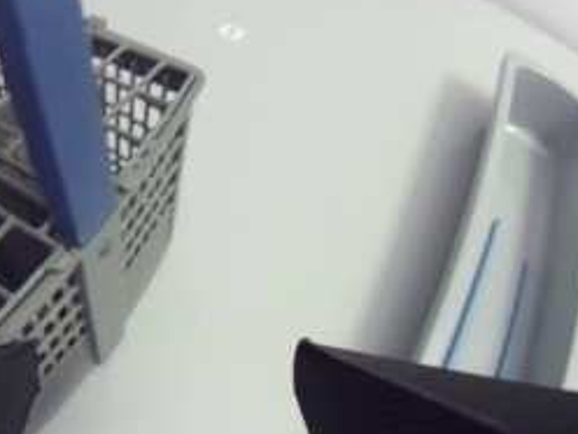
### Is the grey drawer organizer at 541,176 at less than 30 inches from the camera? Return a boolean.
true

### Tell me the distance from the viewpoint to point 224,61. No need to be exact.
15 inches

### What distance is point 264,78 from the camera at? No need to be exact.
14 inches

